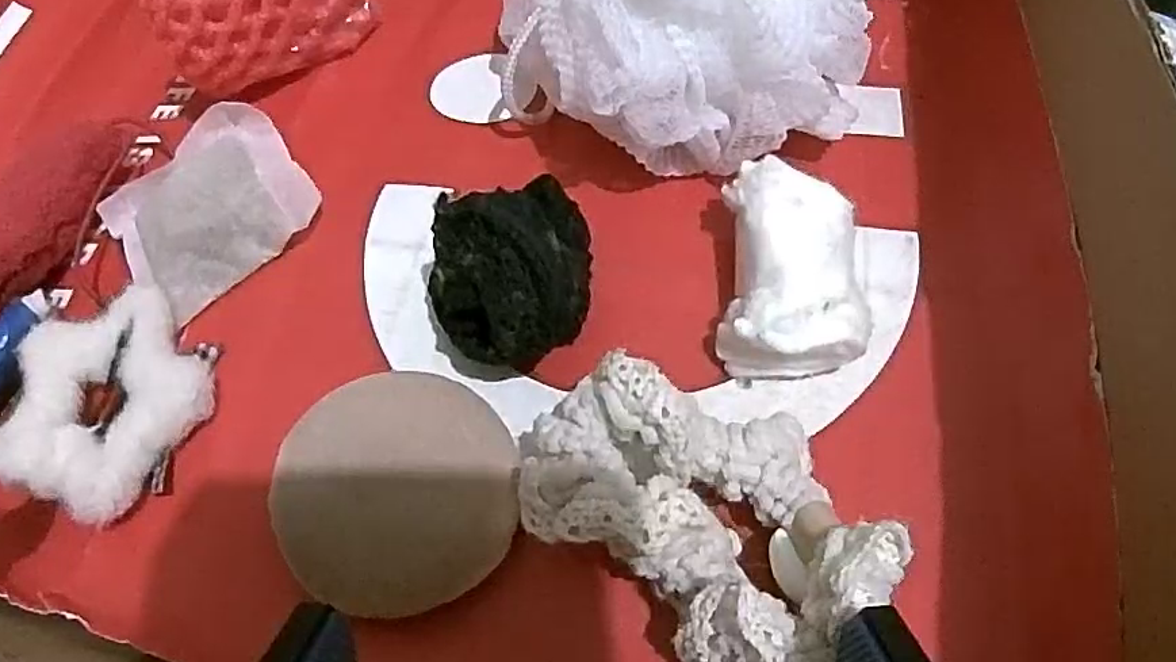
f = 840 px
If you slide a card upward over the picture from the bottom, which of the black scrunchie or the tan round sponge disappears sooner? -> The tan round sponge.
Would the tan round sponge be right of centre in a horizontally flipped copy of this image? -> Yes.
